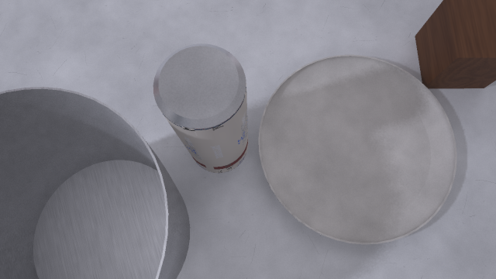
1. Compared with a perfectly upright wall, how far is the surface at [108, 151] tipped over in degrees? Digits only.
6
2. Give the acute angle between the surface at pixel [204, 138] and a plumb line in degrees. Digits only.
0
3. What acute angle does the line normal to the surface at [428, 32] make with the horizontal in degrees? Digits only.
0
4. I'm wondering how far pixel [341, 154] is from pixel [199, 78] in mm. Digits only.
172
